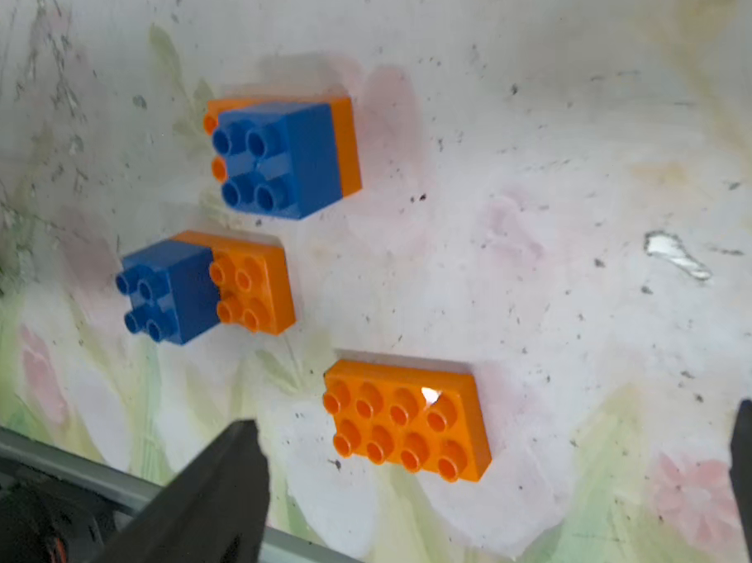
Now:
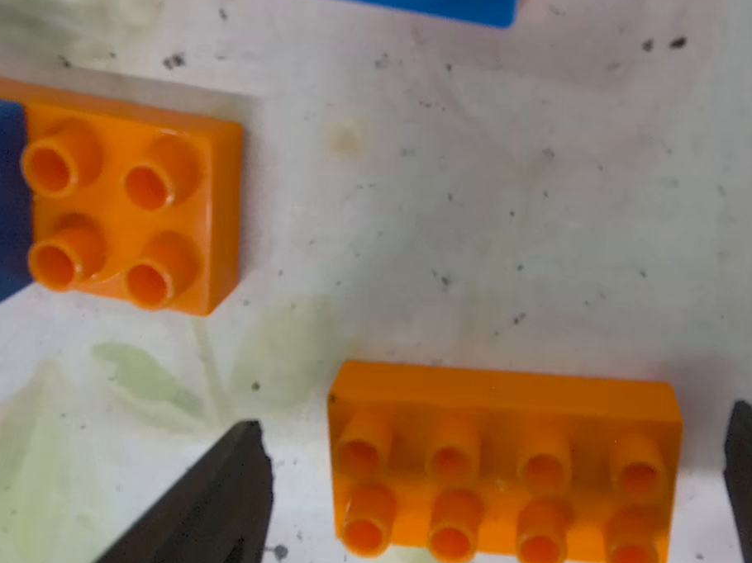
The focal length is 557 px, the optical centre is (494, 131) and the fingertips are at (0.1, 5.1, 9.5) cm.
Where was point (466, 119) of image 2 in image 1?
[356, 239]
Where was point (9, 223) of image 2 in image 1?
[208, 295]
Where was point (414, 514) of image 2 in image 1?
[362, 437]
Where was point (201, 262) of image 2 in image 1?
[269, 311]
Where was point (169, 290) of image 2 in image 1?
[258, 323]
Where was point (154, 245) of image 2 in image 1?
[250, 304]
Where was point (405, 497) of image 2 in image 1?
[361, 429]
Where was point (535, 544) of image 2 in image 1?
[404, 456]
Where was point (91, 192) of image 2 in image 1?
[230, 283]
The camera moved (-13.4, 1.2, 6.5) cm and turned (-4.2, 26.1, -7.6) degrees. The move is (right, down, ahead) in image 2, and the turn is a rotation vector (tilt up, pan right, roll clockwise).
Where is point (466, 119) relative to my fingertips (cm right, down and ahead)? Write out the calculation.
In image 1: (356, 239)
Lens distortion: small
With the camera's turn undone = (356, 239) rotated by (4.2, -26.1, 7.6) degrees = (16, 176)
Disparity in x = 16 - 466 = -450 px
Pixels from centre = 16 - 494 = -478 px
Depth = (focal length * move right - pixels from centre * move ahead) / disparity = (557 * (-13.4) - (-478) * 6.5) / (-450) = (-7463.8 - (-3107)) / (-450) = -4356.8 / (-450) = 9.7 cm
Right of the camera = (x - centre x) * depth / focal length = (466 - 494) * 9.7 / 557 = -0.5 cm
Down from the camera = (y - centre y) * depth / focal length = (119 - 131) * 9.7 / 557 = -0.2 cm
From the fingertips = (right, down, depth) - fingertips = (-0.5, -0.2, 9.7) - (0.1, 5.1, 9.5) = (-0.6, -5.3, 0.2) cm
If I closed now, would that point be between the fingertips? no
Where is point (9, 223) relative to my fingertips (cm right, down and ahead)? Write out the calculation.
In image 1: (208, 295)
Lens distortion: small
With the camera's turn undone = (208, 295) rotated by (4.2, -26.1, 7.6) degrees = (-270, 241)
Disparity in x = -270 - 9 = -279 px
Pixels from centre = -270 - 494 = -764 px
Depth = (focal length * move right - pixels from centre * move ahead) / disparity = (557 * (-13.4) - (-764) * 6.5) / (-279) = (-7463.8 - (-4966)) / (-279) = -2497.8 / (-279) = 9.0 cm
Right of the camera = (x - centre x) * depth / focal length = (9 - 494) * 9.0 / 557 = -7.8 cm
Down from the camera = (y - centre y) * depth / focal length = (223 - 131) * 9.0 / 557 = 1.5 cm
From the fingertips = (right, down, depth) - fingertips = (-7.8, 1.5, 9.0) - (0.1, 5.1, 9.5) = (-7.9, -3.6, -0.5) cm
If I closed now, would that point be between the fingertips? no
